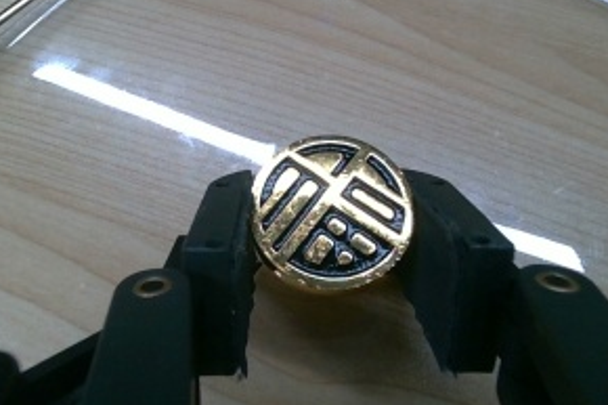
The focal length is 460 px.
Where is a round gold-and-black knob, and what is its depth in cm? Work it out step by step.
Location: (330, 212)
Opposite edges: (333, 137), (333, 290)
Apparent size = 290 - 137 = 153 px
True size ~ 3.0 cm
Distance = focal length * true size / apparent size = 460 * 3.0 / 153 = 9.0 cm
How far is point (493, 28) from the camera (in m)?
0.145
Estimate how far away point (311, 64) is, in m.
0.141
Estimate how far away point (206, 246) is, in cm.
7.2
